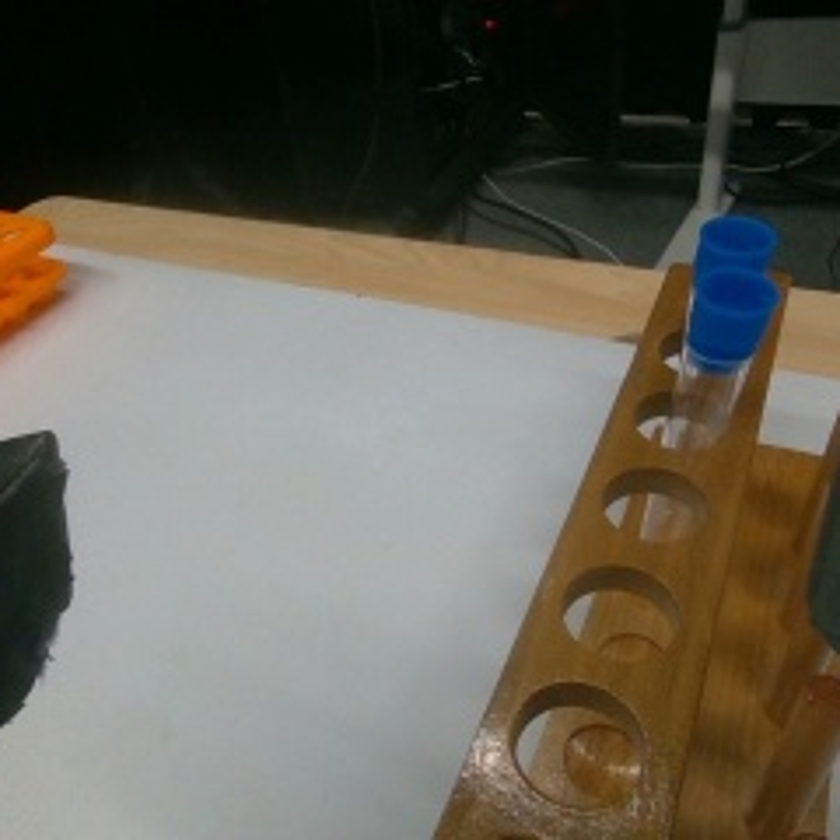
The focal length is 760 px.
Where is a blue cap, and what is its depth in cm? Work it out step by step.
Position in the image: (733, 302)
Edges: (722, 367), (741, 271)
Span in pixels = √((741 - 722)² + (367 - 271)²) = 98 px
True span ≈ 2.1 cm
Distance from the camera = focal length × true span / span in pixels = 760 × 2.1 / 98 = 16.3 cm
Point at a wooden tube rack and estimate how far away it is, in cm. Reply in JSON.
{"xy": [656, 659], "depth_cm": 14.3}
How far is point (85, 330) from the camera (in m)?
0.447
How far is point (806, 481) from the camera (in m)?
0.254
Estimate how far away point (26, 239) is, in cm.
44.8
